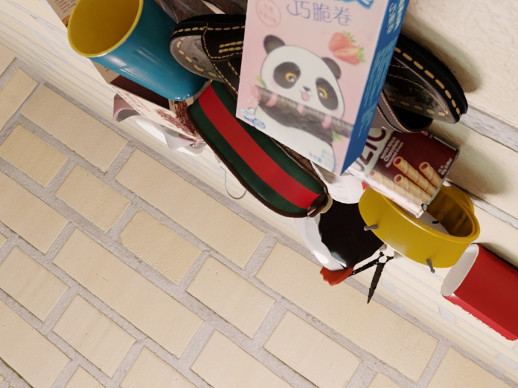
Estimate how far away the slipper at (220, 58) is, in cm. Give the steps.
Edge pixels: (170, 38), (465, 96)
Real size parallel to the image plane ≈ 22.8 cm
Size in the image = √((465 − 170)² + (96 − 38)²) = 301 px
Focal length ≈ 680 px
Depth = focal length × real size ÷ size in the image = 680 × 22.8 ÷ 301 = 51.5 cm
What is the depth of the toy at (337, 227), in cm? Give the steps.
Edge pixels: (294, 154), (338, 282)
Real size parallel to the image plane ≈ 17.7 cm
Size in the image = √((338 − 294)² + (282 − 154)²) = 135 px
Depth = focal length × real size ÷ size in the image = 680 × 17.7 ÷ 135 = 89.2 cm
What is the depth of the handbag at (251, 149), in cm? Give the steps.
Edge pixels: (196, 98), (314, 215)
Real size parallel to the image plane ≈ 16.0 cm
Size in the image = √((314 − 196)² + (215 − 98)²) = 166 px
Depth = focal length × real size ÷ size in the image = 680 × 16.0 ÷ 166 = 65.5 cm
